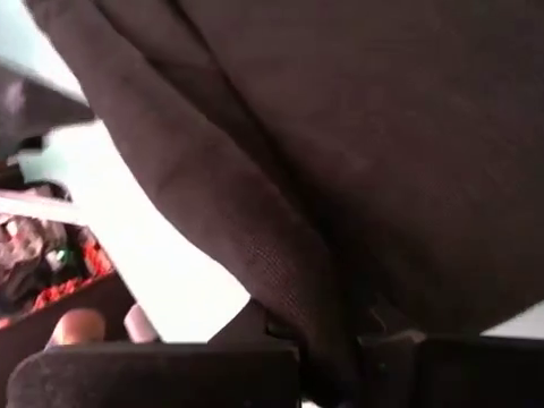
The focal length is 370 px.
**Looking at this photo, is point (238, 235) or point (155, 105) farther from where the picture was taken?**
Point (155, 105)

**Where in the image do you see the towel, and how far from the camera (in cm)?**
(298, 285), 8.1 cm

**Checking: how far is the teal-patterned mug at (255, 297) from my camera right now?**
No teal-patterned mug in this image

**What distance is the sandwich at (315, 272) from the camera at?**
Can't see any sandwich

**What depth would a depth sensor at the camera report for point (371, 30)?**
9.0 cm

